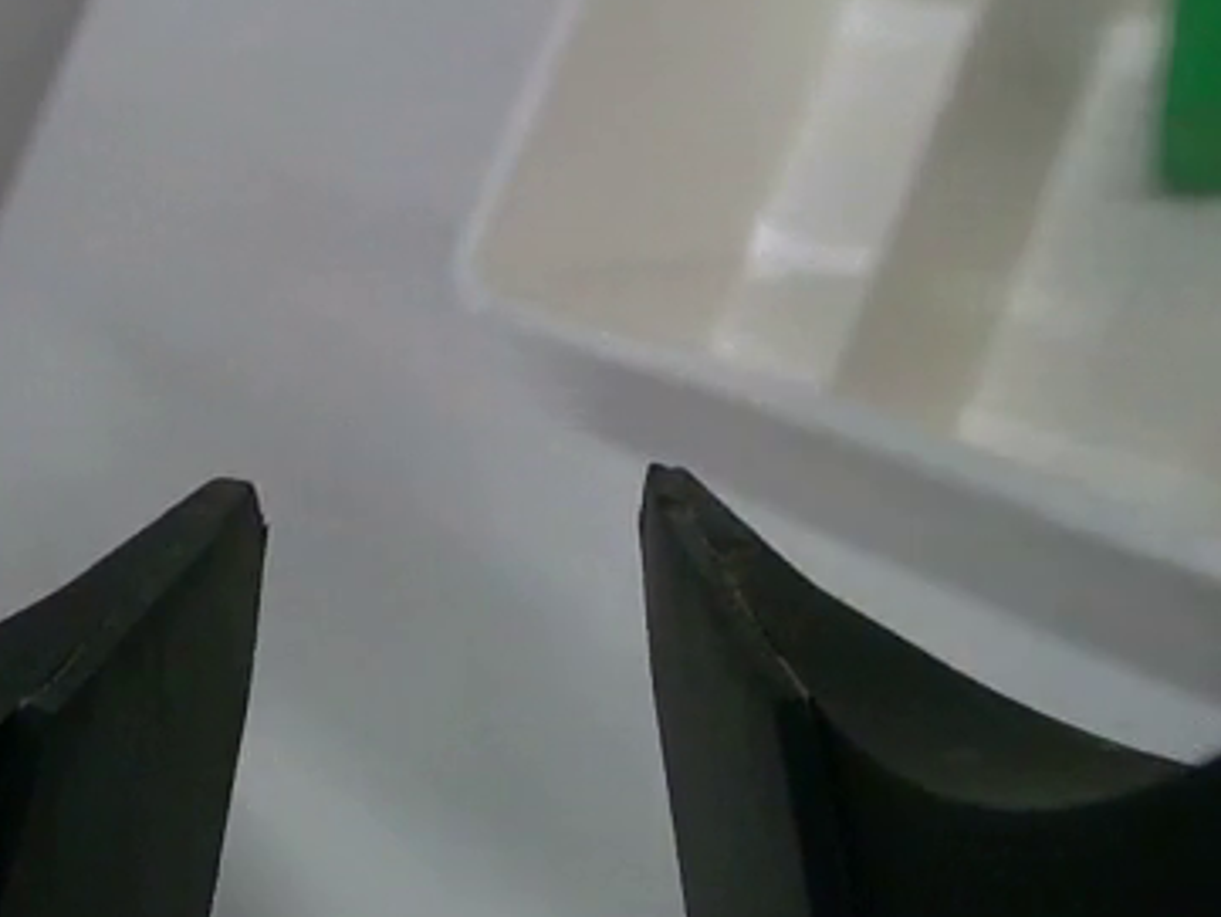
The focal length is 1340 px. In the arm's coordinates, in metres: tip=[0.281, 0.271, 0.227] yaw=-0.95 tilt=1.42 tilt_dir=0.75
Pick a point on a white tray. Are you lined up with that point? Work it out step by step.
White tray: pixel (823, 167)
Going straight down, the gripper lands at: (1083, 750)
Gap right in the image: about -0.032 m
Gap up in the image: about 0.160 m
Image right, in the arm's axes = (cos(yaw), sin(yaw)) = (cos(-0.95), sin(-0.95)) = (0.582, -0.813)
Image up, in the arm's axes = (-sin(yaw), cos(yaw)) = (0.813, 0.582)
Move = gap right * image right + gap up * image up = -0.032 * (0.582, -0.813) + 0.160 * (0.813, 0.582) = (0.111, 0.119) m
Goal = tip + move = (0.281, 0.271) + (0.111, 0.119) = (0.392, 0.390) m
Length of the move = sqrt(0.111^2 + 0.119^2) = 0.163 m
Lined up (within 0.02 m)? 0.163 >= 0.02, so no
